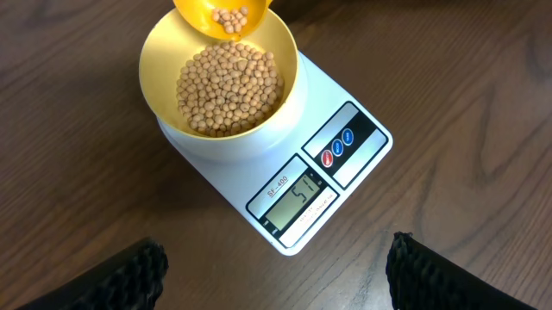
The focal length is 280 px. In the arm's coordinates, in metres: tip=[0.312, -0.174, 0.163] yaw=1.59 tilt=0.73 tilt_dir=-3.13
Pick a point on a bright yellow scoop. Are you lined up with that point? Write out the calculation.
Bright yellow scoop: pixel (205, 24)
Spot straight below the gripper: (276, 241)
Gap right in the picture ≈ -0.060 m
Gap up in the picture ≈ 0.173 m
Picture right, in the arm's axes = (cos(yaw), sin(yaw)) = (cos(1.59), sin(1.59)) = (-0.019, 1.000)
Picture up, in the arm's axes = (-sin(yaw), cos(yaw)) = (-1.000, -0.019)
Move = gap right × picture right + gap up × picture up = -0.060 × (-0.019, 1.000) + 0.173 × (-1.000, -0.019) = (-0.172, -0.063) m
Goal = tip + move = (0.312, -0.174) + (-0.172, -0.063) = (0.140, -0.237) m
Distance to move = √((-0.172)² + (-0.063)²) = 0.183 m
Lined up (within 0.02 m)? 0.183 ≥ 0.02, so no
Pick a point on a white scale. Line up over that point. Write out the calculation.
White scale: pixel (288, 186)
Spot straight below the gripper: (276, 241)
Gap right in the picture ≈ 0.011 m
Gap up in the picture ≈ 0.048 m
Picture right, in the arm's axes = (cos(yaw), sin(yaw)) = (cos(1.59), sin(1.59)) = (-0.019, 1.000)
Picture up, in the arm's axes = (-sin(yaw), cos(yaw)) = (-1.000, -0.019)
Move = gap right × picture right + gap up × picture up = 0.011 × (-0.019, 1.000) + 0.048 × (-1.000, -0.019) = (-0.048, 0.010) m
Goal = tip + move = (0.312, -0.174) + (-0.048, 0.010) = (0.264, -0.164) m
Distance to move = √((-0.048)² + 0.010²) = 0.049 m
Lined up before the move (within 0.02 m)? 0.049 ≥ 0.02, so no
